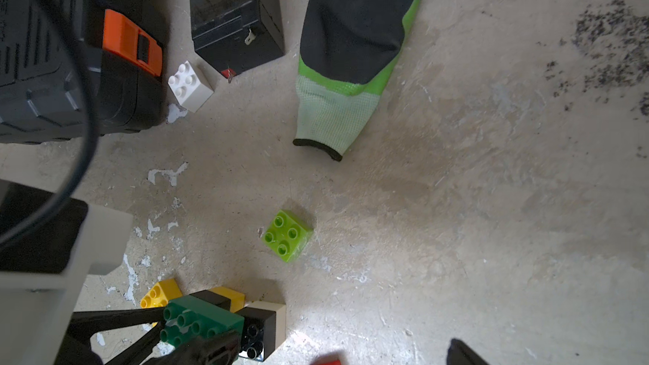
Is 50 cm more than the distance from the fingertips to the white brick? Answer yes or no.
yes
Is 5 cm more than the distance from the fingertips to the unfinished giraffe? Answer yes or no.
no
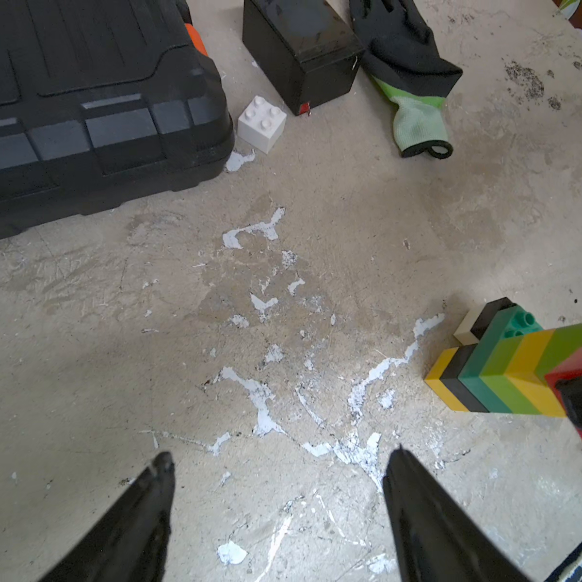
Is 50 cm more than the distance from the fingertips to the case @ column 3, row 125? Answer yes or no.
yes
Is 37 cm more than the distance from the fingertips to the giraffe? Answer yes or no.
yes
